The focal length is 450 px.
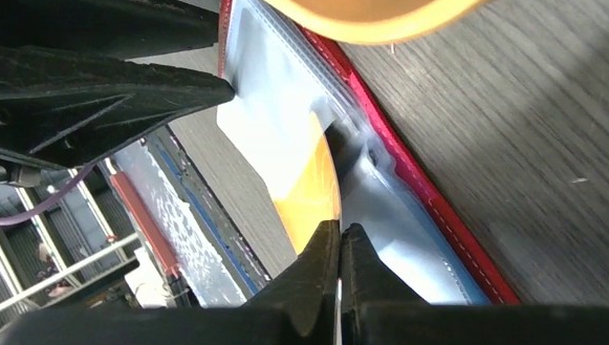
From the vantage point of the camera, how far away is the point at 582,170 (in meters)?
0.085

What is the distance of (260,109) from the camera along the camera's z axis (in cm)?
17.9

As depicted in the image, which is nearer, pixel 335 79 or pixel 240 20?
pixel 335 79

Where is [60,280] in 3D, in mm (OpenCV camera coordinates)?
(-1848, 823, 3623)

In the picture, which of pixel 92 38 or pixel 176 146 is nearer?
pixel 92 38

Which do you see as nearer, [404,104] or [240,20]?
[404,104]

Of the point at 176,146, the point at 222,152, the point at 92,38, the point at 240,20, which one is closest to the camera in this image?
the point at 240,20

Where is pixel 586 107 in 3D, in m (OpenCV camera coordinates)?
(0.052, -0.012, 0.078)

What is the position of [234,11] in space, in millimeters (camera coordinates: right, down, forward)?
(-24, -57, 163)

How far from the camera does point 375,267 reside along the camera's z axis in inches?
3.92

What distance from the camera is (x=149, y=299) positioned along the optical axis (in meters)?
1.101

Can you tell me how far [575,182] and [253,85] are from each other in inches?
4.75

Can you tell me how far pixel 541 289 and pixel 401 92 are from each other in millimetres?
62

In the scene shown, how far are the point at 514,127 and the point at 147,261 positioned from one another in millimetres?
1129

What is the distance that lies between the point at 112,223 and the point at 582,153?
4.181m

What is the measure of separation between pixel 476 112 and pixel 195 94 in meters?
0.113

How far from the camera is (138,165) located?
2.086 feet

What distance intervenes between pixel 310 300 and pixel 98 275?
161.83 inches

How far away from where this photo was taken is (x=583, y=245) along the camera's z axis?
93 mm

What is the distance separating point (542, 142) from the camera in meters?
0.090

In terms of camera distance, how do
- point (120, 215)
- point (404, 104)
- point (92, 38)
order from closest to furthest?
point (404, 104)
point (92, 38)
point (120, 215)

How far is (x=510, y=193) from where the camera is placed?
0.103 metres

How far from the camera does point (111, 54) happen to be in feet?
0.657
